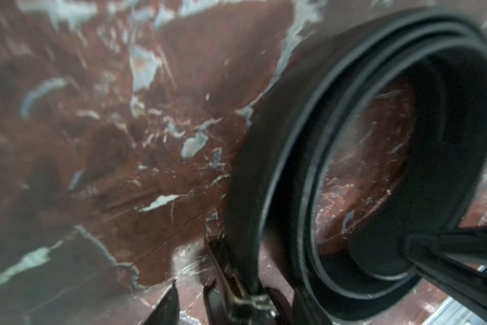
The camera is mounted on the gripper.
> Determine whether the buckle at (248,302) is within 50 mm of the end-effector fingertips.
yes
